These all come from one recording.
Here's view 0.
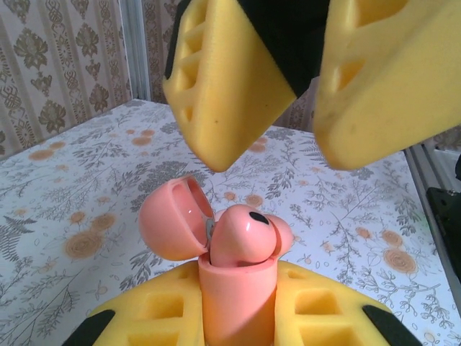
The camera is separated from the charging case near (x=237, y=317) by 2.6 inches.
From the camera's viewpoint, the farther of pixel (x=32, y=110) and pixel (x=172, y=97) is pixel (x=32, y=110).
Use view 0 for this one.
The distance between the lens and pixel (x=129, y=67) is 31.3 inches.
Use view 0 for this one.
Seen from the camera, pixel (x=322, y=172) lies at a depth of 20.6 inches.
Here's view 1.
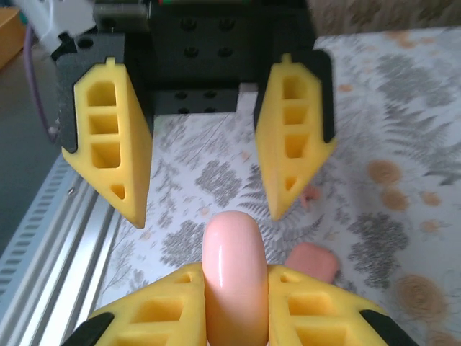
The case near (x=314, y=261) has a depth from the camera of 10.3 inches.
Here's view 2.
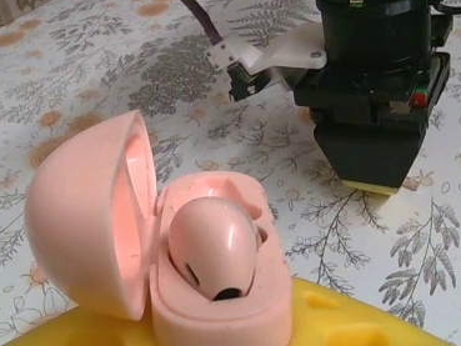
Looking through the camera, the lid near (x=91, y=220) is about 2.3 inches away.
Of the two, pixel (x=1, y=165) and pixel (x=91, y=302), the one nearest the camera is pixel (x=91, y=302).
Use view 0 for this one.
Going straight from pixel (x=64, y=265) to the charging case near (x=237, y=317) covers 12.9 inches.
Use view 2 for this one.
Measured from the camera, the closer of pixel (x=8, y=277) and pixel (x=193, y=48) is pixel (x=8, y=277).
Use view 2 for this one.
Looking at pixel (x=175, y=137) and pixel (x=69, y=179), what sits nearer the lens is pixel (x=69, y=179).
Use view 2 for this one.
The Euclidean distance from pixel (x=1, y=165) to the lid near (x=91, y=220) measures 14.5 inches.
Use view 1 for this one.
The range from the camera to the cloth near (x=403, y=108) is 16.3 inches.
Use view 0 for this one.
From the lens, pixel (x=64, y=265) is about 12.6 inches away.
